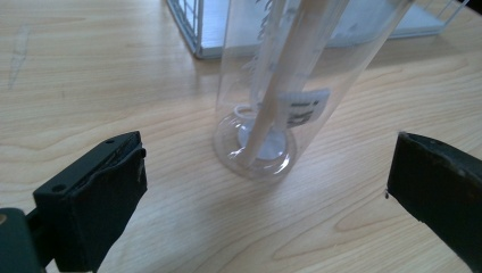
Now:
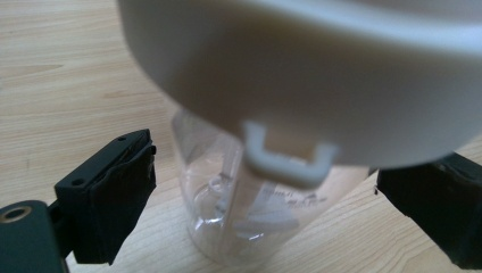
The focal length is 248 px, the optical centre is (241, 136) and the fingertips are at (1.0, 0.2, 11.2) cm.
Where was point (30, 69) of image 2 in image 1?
[54, 20]
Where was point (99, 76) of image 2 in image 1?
[120, 30]
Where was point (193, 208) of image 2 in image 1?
[217, 138]
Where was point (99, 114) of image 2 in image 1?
[124, 59]
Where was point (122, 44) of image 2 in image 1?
[138, 5]
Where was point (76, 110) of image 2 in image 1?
[103, 55]
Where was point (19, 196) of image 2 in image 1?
[58, 119]
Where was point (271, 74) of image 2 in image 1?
out of view
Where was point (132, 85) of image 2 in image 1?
[152, 39]
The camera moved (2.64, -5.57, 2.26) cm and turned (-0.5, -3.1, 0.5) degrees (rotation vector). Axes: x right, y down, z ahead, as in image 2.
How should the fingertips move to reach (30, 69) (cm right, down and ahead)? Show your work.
In image 1: (54, 20)
Lens distortion: small
Without the rotation = (54, 20) rotated by (0.5, 3.1, -0.5) degrees = (73, 23)
Shift in y = 23 - 69 = -46 px
Pixels from centre = 23 - 136 = -113 px
Depth = (focal length * move down - pixels from centre * move ahead) / shift = (248 * (-5.57) - (-113) * 2.26) / (-46) = (-1381.36 - (-255.38)) / (-46) = -1125.98 / (-46) = 24.5 cm
Right of the camera ≈ -21.2 cm
Down from the camera ≈ -6.7 cm
From the fingertips = (right, down, depth) - fingertips = (-21.2, -6.7, 24.5) - (1.0, 0.2, 11.2) = (-22.2, -6.9, 13.3) cm
Between the fingers? no
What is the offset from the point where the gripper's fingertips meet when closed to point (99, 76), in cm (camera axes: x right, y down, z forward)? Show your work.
In image 1: (120, 30)
Lens distortion: small
Without the rotation = (120, 30) rotated by (0.5, 3.1, -0.5) degrees = (135, 31)
Shift in y = 31 - 76 = -45 px
Pixels from centre = 31 - 136 = -105 px
Depth = (focal length * move down - pixels from centre * move ahead) / shift = (248 * (-5.57) - (-105) * 2.26) / (-45) = (-1381.36 - (-237.3)) / (-45) = -1144.06 / (-45) = 25.4 cm
Right of the camera = (x - centre x) * depth / focal length = (99 - 241) * 25.4 / 248 = -14.5 cm
Down from the camera = (y - centre y) * depth / focal length = (76 - 136) * 25.4 / 248 = -6.1 cm
From the fingertips = (right, down, depth) - fingertips = (-14.5, -6.1, 25.4) - (1.0, 0.2, 11.2) = (-15.5, -6.3, 14.2) cm
Between the fingers? no
